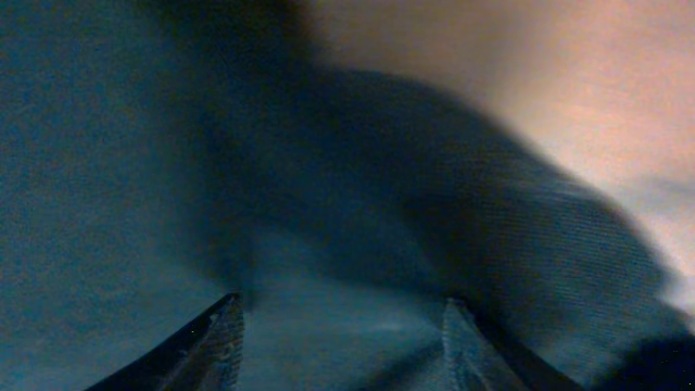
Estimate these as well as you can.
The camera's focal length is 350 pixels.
(1) Depth to point 634,242, please.
Solution: 8.2 cm
(2) Distance from camera to point 95,224: does it exceed 21 cm? Return a boolean.
Solution: false
(3) In this picture, how far from the camera is point 659,252?
Solution: 8.2 cm
